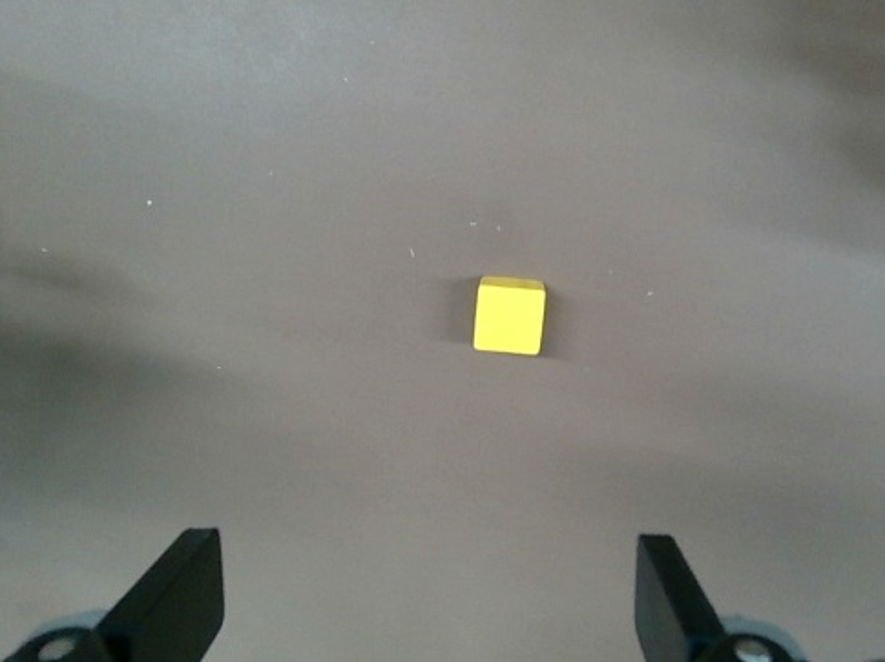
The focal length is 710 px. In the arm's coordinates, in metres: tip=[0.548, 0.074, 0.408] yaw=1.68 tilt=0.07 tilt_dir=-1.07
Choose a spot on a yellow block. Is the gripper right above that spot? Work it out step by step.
Yellow block: pixel (508, 318)
Where the gripper would land: (496, 305)
Offset right in the image ≈ 0.008 m
Offset up in the image ≈ -0.009 m
Image right, in the arm's axes = (cos(yaw), sin(yaw)) = (cos(1.68), sin(1.68)) = (-0.109, 0.994)
Image up, in the arm's axes = (-sin(yaw), cos(yaw)) = (-0.994, -0.109)
Move = offset right × image right + offset up × image up = 0.008 × (-0.109, 0.994) + (-0.009) × (-0.994, -0.109) = (0.008, 0.009) m
Goal = tip + move = (0.548, 0.074) + (0.008, 0.009) = (0.556, 0.083) m
Distance to move = √(0.008² + 0.009²) = 0.012 m
Lined up (within 0.02 m)? 0.012 < 0.02, so yes
